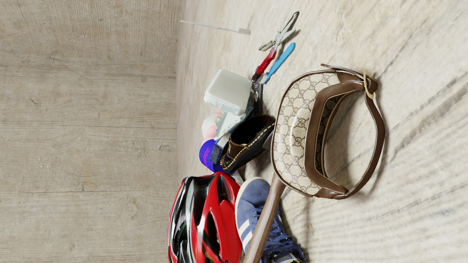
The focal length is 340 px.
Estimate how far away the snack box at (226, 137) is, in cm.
81.1
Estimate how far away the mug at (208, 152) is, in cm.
89.0
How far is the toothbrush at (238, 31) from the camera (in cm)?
84.4
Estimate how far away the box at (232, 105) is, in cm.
78.2
